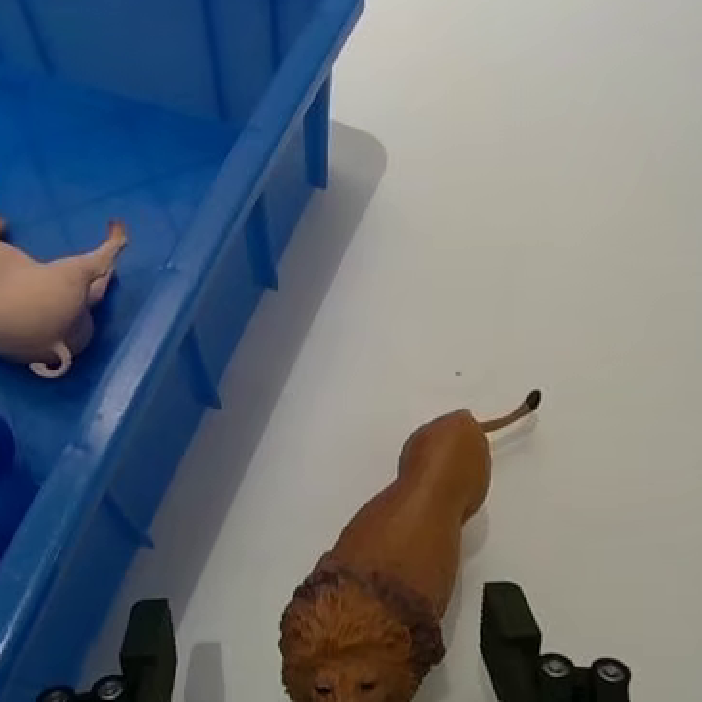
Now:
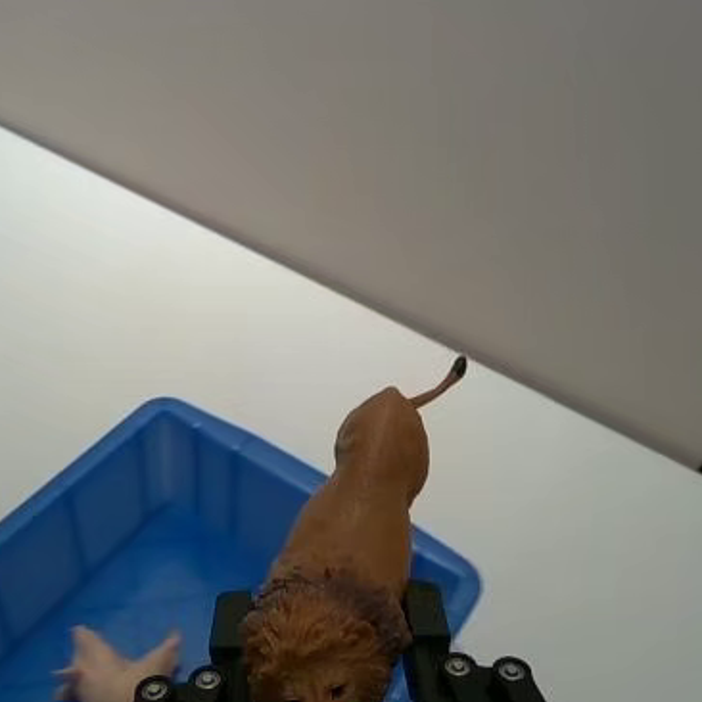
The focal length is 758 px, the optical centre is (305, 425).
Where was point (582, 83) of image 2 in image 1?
out of view
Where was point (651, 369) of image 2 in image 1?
out of view
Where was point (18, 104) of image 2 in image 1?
out of view
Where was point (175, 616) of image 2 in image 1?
out of view
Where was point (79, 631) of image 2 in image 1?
out of view
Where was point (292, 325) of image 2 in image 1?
out of view
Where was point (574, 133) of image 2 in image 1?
out of view
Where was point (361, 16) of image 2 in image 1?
out of view
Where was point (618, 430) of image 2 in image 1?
out of view
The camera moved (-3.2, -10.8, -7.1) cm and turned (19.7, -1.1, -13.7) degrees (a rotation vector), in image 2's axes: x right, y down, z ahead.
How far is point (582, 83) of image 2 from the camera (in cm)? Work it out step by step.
In image 1: out of view, so can't triangulate
Estimated depth ≈ 39.4 cm
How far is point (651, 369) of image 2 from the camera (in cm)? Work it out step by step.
In image 1: out of view, so can't triangulate
Estimated depth ≈ 46.3 cm
